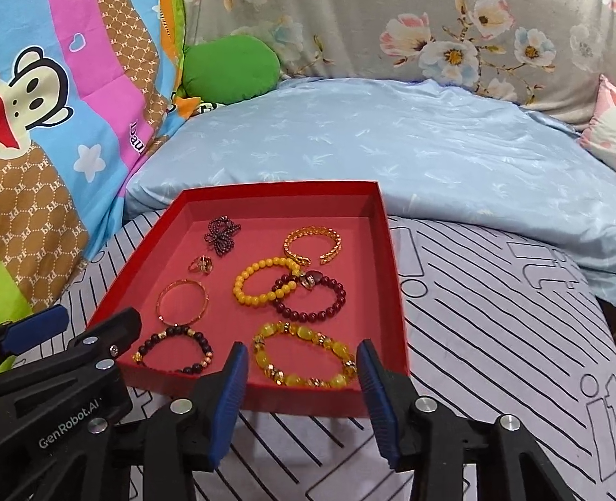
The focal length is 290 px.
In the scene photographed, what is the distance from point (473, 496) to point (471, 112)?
2.807 ft

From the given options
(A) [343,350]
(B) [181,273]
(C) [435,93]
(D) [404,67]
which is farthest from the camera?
(D) [404,67]

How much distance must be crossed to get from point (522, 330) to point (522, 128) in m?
0.731

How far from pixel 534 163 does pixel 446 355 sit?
475 mm

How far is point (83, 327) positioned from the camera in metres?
0.239

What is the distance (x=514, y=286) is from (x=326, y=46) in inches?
38.75

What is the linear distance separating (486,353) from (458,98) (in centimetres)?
88.6

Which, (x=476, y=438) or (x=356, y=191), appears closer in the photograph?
(x=476, y=438)

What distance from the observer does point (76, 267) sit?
324 millimetres

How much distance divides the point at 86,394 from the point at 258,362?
0.471ft

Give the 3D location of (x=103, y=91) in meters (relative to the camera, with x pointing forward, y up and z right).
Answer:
(0.385, 0.304, -0.369)

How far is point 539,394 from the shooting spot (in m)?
0.156

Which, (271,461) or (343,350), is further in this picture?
(343,350)

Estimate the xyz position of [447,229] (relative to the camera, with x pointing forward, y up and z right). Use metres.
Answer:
(0.319, 0.027, 0.164)

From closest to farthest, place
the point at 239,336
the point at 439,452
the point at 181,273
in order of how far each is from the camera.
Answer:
the point at 439,452 → the point at 239,336 → the point at 181,273

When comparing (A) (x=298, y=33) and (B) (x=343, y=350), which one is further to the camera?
(A) (x=298, y=33)

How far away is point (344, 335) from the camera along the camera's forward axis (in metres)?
0.222

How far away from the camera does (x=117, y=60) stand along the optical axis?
0.406 metres

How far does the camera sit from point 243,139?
19.79 inches

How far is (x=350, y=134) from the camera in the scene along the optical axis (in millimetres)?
494

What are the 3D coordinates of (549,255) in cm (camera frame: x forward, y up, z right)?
(28.1, 0.3, 30.8)

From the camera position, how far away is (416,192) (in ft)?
1.100

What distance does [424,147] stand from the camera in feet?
1.451
